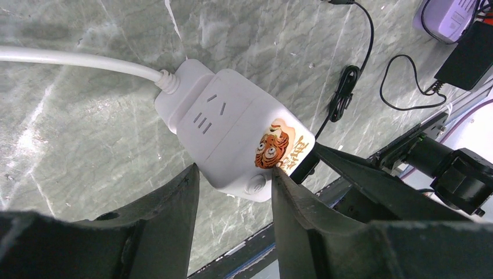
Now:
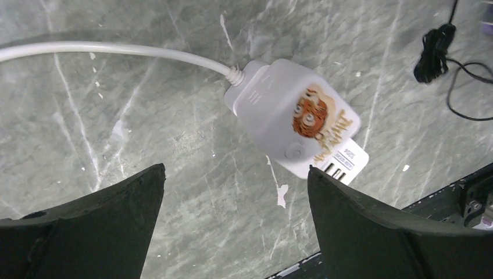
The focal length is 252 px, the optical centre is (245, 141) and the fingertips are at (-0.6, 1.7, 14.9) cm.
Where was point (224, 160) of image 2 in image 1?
[171, 161]
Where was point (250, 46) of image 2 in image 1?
[202, 34]
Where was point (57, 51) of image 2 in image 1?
out of view
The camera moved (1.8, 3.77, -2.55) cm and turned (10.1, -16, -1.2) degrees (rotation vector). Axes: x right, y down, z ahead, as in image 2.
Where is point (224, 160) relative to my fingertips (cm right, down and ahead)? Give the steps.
In image 1: (171, 161)
Lens distortion: small
Without the rotation = (171, 161) rotated by (-10.1, 16, 1.2) degrees = (242, 204)
Parallax in y = 204 - 160 = 44 px
Pixels from centre = 204 - 141 = 63 px
Depth = (focal length * move down - pixels from centre * move ahead) / parallax = (252 * 3.77 - 63 * (-2.55)) / 44 = (950.04 - (-160.65)) / 44 = 1110.69 / 44 = 25.2 cm
Right of the camera = (x - centre x) * depth / focal length = (224 - 245) * 25.2 / 252 = -2.1 cm
Down from the camera = (y - centre y) * depth / focal length = (160 - 141) * 25.2 / 252 = 1.9 cm
From the fingertips = (right, down, depth) - fingertips = (-2.1, 1.9, 25.2) - (-0.6, 1.7, 14.9) = (-1.5, 0.2, 10.3) cm
Between the fingers? no
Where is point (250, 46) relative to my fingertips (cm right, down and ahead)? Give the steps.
In image 1: (202, 34)
Lens distortion: small
Without the rotation = (202, 34) rotated by (-10.1, 16, 1.2) degrees = (275, 84)
Parallax in y = 84 - 46 = 38 px
Pixels from centre = 84 - 141 = -57 px
Depth = (focal length * move down - pixels from centre * move ahead) / parallax = (252 * 3.77 - (-57) * (-2.55)) / 38 = (950.04 - 145.35) / 38 = 804.69 / 38 = 21.2 cm
Right of the camera = (x - centre x) * depth / focal length = (250 - 245) * 21.2 / 252 = 0.4 cm
Down from the camera = (y - centre y) * depth / focal length = (46 - 141) * 21.2 / 252 = -8.0 cm
From the fingertips = (right, down, depth) - fingertips = (0.4, -8.0, 21.2) - (-0.6, 1.7, 14.9) = (1.0, -9.7, 6.3) cm
Between the fingers? no
